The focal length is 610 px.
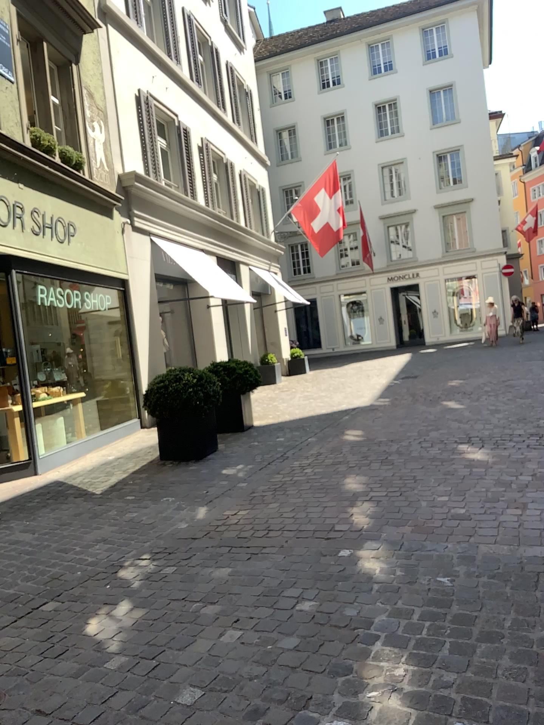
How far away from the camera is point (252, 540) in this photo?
3771mm

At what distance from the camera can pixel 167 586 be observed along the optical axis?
323 cm

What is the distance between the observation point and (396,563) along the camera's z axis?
3123 mm

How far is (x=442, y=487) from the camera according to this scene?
14.4 feet

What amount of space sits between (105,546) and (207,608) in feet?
4.51

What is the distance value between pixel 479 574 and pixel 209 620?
128 cm

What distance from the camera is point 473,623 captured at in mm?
2449

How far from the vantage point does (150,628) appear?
2.75 metres

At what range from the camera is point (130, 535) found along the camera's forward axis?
418cm

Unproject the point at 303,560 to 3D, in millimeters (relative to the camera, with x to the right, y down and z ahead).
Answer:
(165, 1099, 3330)

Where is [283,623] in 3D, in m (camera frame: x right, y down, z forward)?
(0.04, 1.14, 2.63)

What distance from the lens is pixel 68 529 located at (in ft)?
14.5

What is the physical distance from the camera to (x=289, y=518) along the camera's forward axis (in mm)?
4141

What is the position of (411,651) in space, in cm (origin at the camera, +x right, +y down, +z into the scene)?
(52, 110, 229)

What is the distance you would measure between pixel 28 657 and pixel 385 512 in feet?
7.40
